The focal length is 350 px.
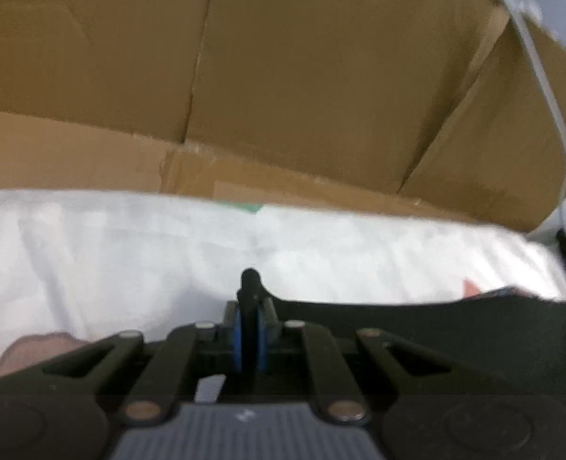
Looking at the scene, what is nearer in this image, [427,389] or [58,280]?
[427,389]

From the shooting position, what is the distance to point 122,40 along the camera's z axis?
0.254 meters

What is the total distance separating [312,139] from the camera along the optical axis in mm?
337

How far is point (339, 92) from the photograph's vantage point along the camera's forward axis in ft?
0.997

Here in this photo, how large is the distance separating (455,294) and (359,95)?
7.69 inches

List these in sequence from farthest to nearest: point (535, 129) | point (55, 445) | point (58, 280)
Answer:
point (535, 129) → point (58, 280) → point (55, 445)

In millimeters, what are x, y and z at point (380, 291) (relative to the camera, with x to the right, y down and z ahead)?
(69, 43, 238)

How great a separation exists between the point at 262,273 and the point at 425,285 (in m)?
0.132

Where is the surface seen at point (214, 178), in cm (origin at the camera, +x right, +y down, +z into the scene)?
(-5.5, -4.1, 27.4)

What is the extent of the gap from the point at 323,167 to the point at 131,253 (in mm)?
218

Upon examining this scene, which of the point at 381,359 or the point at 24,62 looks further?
the point at 24,62

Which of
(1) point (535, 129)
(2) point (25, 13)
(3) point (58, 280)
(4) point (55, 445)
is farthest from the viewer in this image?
(1) point (535, 129)

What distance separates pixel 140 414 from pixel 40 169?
24.7 cm

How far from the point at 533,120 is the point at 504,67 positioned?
70mm

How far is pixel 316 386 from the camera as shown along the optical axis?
69mm

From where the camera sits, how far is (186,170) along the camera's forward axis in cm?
26.8

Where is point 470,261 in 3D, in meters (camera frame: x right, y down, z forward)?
(0.176, 0.030, 0.292)

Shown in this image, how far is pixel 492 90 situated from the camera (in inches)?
10.64

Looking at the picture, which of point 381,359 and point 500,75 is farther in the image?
point 500,75

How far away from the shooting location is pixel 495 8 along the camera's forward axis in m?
0.211

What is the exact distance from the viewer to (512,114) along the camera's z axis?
28.1 cm

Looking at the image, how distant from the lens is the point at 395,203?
327 millimetres

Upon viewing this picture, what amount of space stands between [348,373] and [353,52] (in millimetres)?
277
